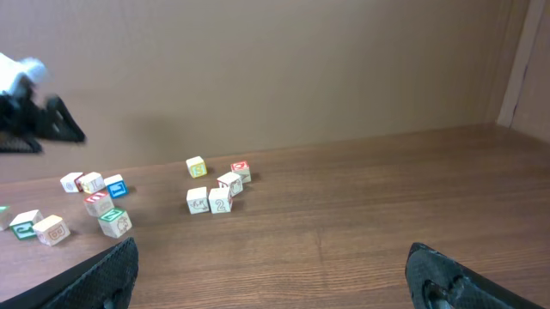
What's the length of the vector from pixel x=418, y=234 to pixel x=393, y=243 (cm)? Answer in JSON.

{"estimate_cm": 3.8}

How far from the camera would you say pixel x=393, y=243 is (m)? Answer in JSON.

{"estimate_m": 0.346}

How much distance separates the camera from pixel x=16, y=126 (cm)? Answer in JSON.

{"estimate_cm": 35.2}

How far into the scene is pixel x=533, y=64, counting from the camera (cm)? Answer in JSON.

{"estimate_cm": 57.2}

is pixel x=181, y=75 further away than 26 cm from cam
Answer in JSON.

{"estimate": true}

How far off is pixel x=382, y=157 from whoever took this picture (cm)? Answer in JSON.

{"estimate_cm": 55.4}

